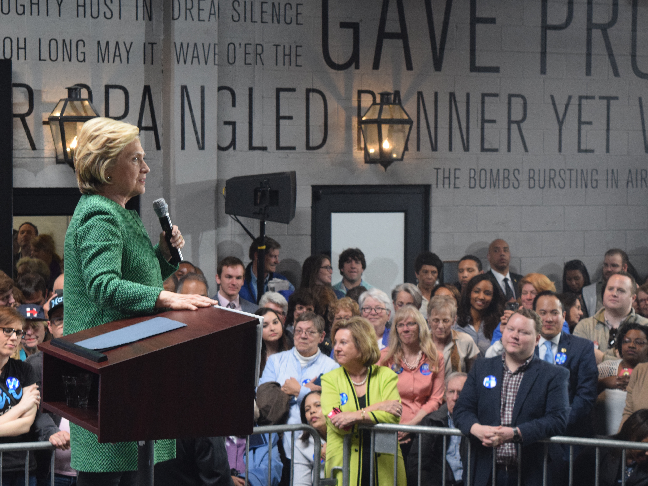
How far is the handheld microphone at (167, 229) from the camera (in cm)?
345.1
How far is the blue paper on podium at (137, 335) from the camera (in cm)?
280.3
